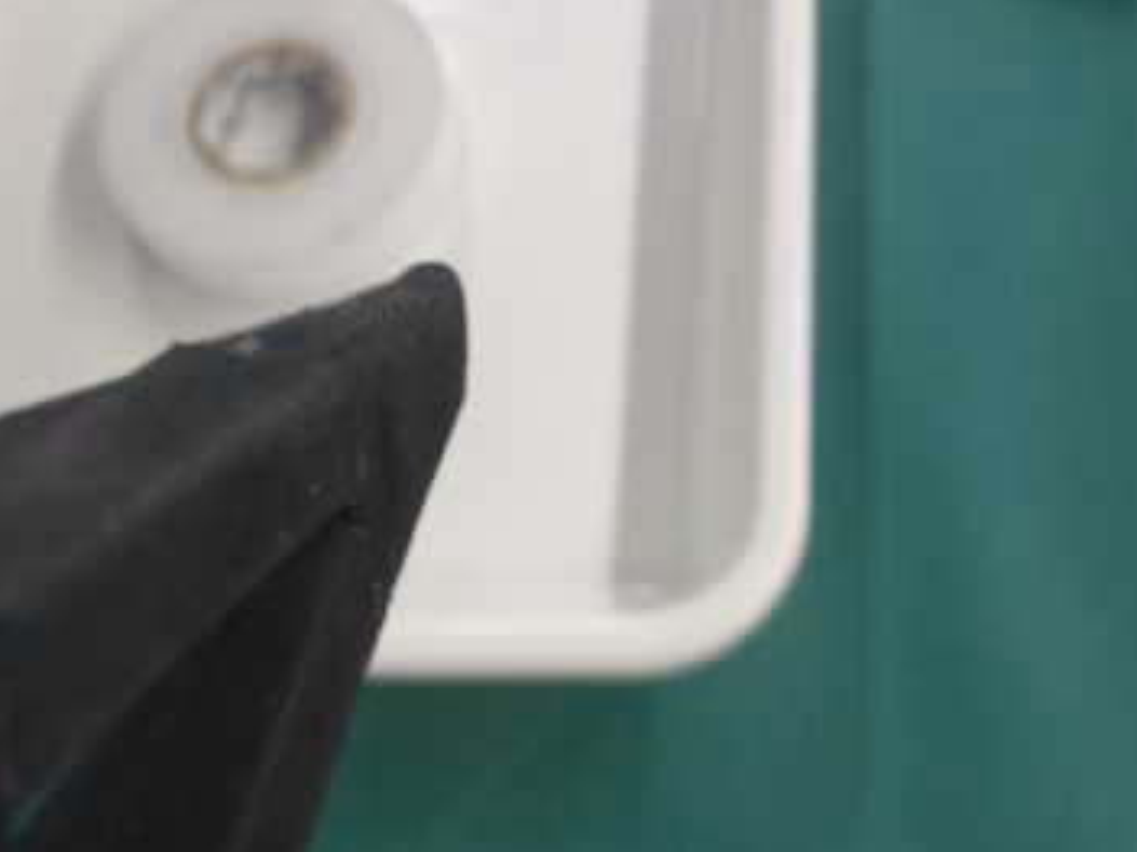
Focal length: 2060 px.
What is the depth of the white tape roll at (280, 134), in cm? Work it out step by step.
Real span ~ 7.6 cm
Edge pixels: (101, 174), (451, 105)
Apparent span = sqrt((451 - 101)**2 + (174 - 105)**2) = 357 px
Distance from the camera = focal length * real span / apparent span = 2060 * 7.6 / 357 = 43.9 cm
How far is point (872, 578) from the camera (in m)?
0.420
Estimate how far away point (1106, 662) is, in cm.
41.1
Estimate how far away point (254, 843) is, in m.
0.127
